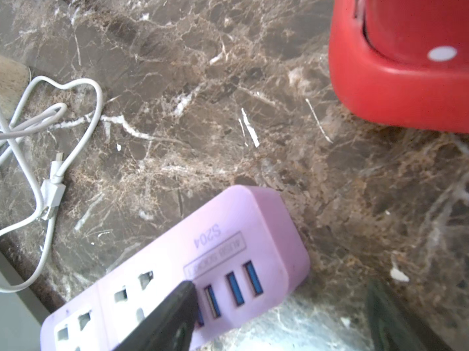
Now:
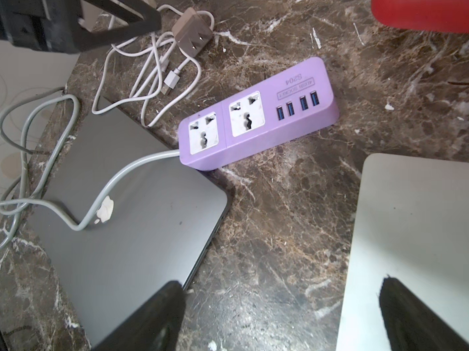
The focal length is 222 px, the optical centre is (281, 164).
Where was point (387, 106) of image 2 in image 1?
[395, 272]
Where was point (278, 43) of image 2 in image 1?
[192, 136]
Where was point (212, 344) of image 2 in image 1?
out of view
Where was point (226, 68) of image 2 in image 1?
[124, 178]
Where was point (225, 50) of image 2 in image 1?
[119, 147]
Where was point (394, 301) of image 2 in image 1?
on the gripper
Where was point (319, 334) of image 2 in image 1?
out of view
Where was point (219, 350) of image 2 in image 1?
out of view
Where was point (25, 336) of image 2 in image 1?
out of view
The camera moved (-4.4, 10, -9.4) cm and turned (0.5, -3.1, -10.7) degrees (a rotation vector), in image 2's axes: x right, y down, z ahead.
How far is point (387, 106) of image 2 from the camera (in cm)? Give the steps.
Match in image 1: (395, 272)
Lens distortion: small, but non-square pixels can throw off triangulation
Depth by eye: about 18.9 cm
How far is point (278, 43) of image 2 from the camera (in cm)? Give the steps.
Match in image 1: (192, 136)
Lens distortion: small, but non-square pixels can throw off triangulation
Depth by eye: about 24.8 cm
